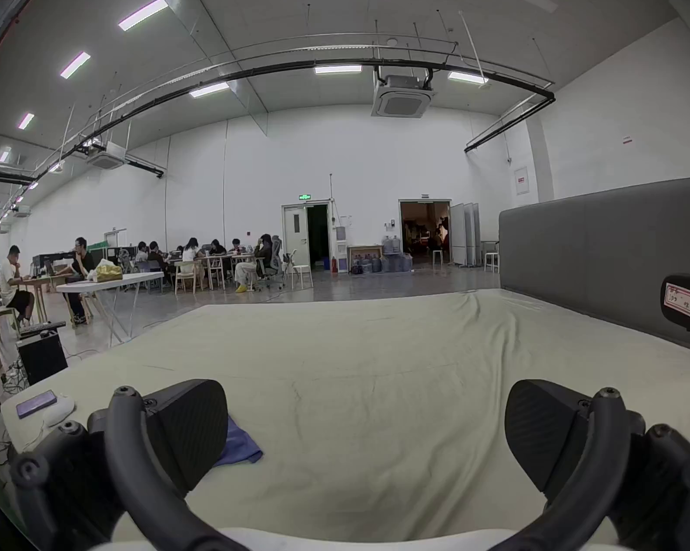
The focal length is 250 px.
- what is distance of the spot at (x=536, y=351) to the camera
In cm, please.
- approximately 56.7cm
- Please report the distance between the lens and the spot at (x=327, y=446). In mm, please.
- approximately 370mm
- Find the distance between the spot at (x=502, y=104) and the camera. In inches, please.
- approximately 216.2in
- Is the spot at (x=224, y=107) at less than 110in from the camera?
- no
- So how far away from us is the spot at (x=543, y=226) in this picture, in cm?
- approximately 94.6cm
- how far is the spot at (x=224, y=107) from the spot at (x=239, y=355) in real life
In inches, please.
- approximately 321.9in
